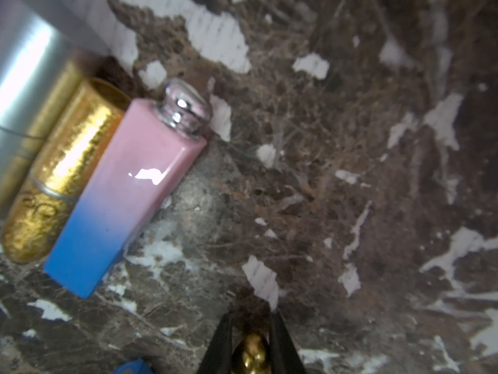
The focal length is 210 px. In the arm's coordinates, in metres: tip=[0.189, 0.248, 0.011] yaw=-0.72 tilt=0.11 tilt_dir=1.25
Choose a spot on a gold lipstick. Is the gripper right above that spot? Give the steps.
Gold lipstick: at (252, 353)
Going straight down, the gripper lands at: (251, 301)
Gap right in the picture ≈ 0.002 m
Gap up in the picture ≈ -0.008 m
Picture right, in the arm's axes = (cos(yaw), sin(yaw)) = (cos(-0.72), sin(-0.72)) = (0.752, -0.659)
Picture up, in the arm's axes = (-sin(yaw), cos(yaw)) = (0.659, 0.752)
Move = gap right × picture right + gap up × picture up = 0.002 × (0.752, -0.659) + (-0.008) × (0.659, 0.752) = (-0.004, -0.007) m
Goal = tip + move = (0.189, 0.248) + (-0.004, -0.007) = (0.185, 0.241) m
Length of the move = √((-0.004)² + (-0.007)²) = 0.008 m
Lined up (within 0.02 m)? 0.008 < 0.02, so yes
